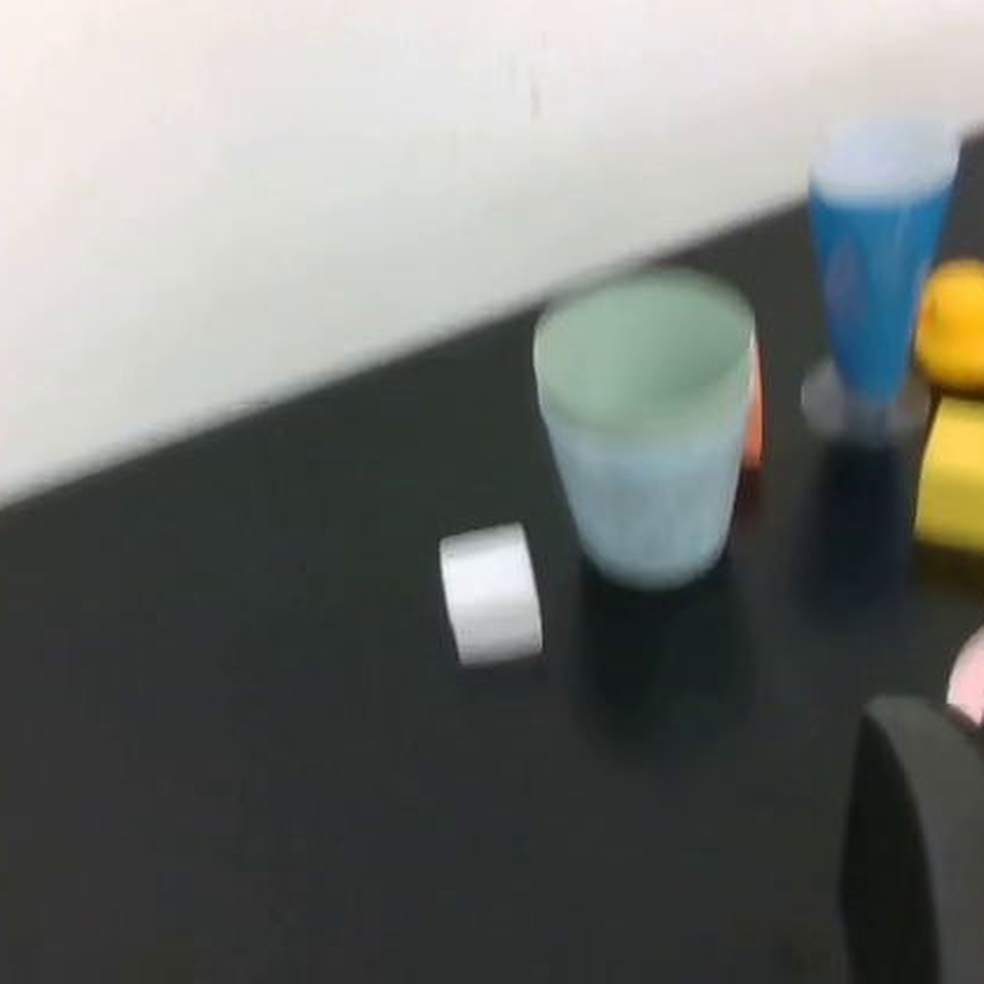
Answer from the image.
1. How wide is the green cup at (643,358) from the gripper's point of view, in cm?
7.0 cm.
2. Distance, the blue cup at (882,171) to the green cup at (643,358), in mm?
114 mm.
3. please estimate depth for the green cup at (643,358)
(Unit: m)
0.555 m.
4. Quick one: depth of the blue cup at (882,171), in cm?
54.5 cm.
